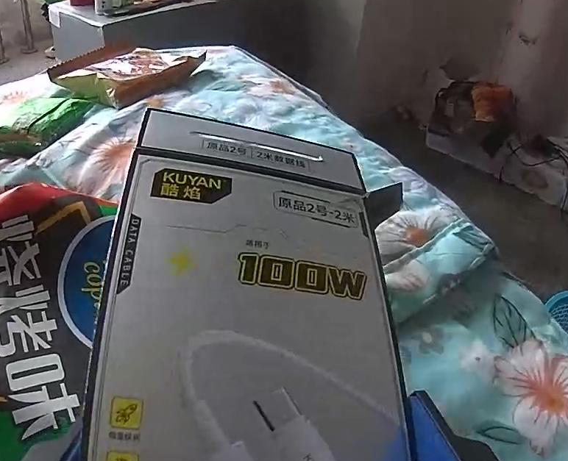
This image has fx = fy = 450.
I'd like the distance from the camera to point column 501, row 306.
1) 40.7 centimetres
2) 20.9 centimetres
2
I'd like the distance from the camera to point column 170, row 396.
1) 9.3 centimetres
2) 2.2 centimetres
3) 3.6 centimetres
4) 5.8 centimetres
1
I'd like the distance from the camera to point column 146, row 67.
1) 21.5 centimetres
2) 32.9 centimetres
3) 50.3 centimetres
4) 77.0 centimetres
2
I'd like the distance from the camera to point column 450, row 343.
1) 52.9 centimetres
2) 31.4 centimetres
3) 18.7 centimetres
3
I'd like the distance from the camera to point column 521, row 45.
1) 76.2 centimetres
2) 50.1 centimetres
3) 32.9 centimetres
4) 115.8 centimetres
4
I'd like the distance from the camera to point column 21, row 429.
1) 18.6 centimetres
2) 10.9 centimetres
2
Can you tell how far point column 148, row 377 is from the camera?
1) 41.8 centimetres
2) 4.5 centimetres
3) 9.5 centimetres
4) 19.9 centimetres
3
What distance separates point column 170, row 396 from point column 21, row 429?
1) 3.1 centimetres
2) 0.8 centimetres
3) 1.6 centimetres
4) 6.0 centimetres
4
